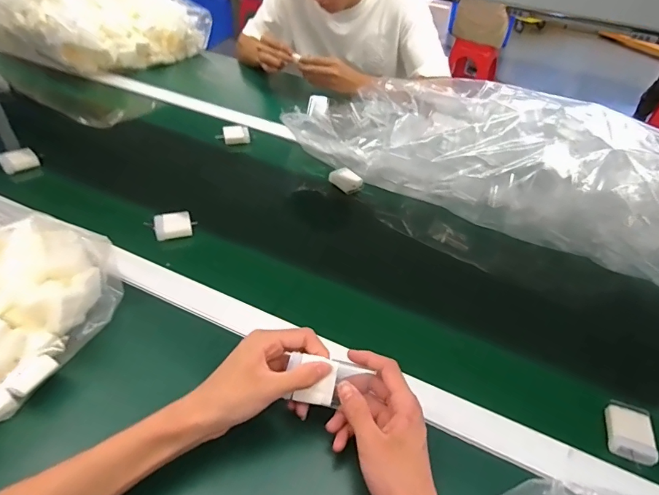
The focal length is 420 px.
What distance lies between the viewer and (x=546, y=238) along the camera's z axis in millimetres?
623

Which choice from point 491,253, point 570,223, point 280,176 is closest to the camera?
point 570,223

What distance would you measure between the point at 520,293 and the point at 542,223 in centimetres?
12.6

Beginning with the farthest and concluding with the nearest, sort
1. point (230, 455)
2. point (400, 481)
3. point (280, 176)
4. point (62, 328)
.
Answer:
1. point (280, 176)
2. point (62, 328)
3. point (230, 455)
4. point (400, 481)

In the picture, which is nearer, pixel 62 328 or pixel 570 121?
pixel 62 328

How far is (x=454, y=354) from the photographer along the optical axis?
700mm

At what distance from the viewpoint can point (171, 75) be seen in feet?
3.883

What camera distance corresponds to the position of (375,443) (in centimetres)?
34.6

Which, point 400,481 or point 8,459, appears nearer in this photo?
point 400,481

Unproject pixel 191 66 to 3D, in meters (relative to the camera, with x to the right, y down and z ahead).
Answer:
(-0.368, -0.491, 1.196)

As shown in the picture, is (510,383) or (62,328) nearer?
(62,328)

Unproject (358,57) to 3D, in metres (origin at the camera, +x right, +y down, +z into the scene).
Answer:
(0.080, -0.489, 1.091)

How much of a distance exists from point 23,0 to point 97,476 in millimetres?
1097

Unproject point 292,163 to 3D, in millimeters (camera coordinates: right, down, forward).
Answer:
(-73, -174, 887)

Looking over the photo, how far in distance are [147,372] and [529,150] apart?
1.997ft

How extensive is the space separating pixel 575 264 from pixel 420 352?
29.1cm

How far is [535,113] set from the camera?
2.242 ft

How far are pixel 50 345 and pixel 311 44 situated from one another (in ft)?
3.188

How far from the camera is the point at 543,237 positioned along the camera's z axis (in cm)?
62.5

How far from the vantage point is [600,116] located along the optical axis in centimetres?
69.4

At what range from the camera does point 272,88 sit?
119.7 centimetres

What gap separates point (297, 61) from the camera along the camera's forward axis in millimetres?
979

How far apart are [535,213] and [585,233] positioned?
3.01 inches
